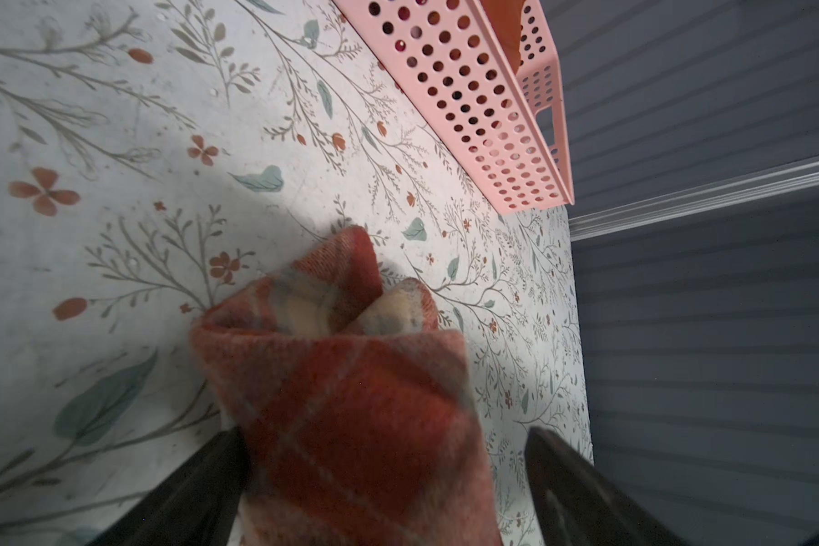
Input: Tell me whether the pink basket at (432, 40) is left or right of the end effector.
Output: right
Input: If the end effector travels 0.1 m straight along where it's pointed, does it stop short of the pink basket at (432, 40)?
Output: yep
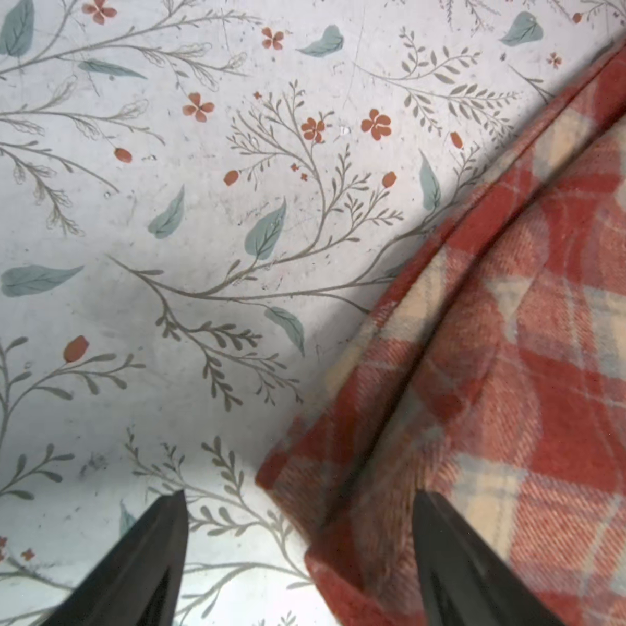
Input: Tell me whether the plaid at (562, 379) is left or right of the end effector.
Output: right
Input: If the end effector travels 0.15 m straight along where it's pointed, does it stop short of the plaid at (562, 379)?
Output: nope
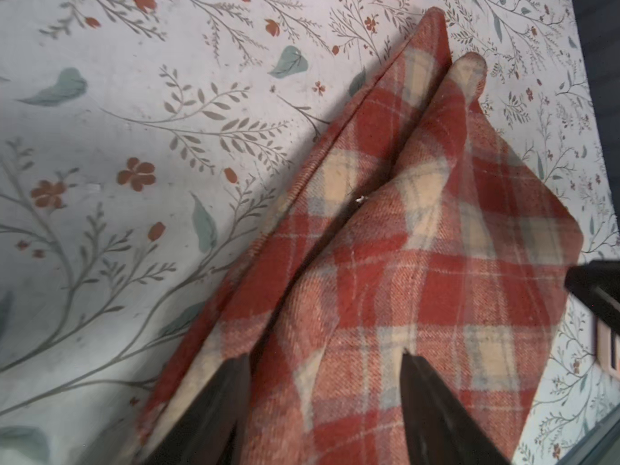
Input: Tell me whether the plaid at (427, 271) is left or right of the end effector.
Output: right
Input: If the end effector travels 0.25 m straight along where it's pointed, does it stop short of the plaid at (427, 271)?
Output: nope
